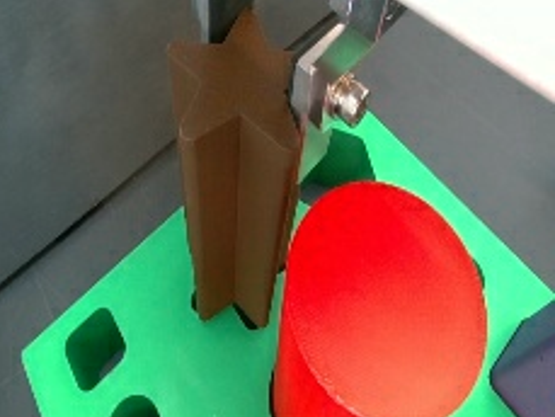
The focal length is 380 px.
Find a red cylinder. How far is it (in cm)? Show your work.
Pixel: (384, 330)
Opposite edges: (283, 321), (483, 344)
Size in pixels = √((483 − 283)² + (344 − 321)²) = 201 px
Actual size ≈ 4.7 cm
Distance = focal length × actual size ÷ size in pixels = 380 × 4.7 ÷ 201 = 8.9 cm
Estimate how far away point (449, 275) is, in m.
0.097
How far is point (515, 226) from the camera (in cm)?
26.5
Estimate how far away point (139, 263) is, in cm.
21.3
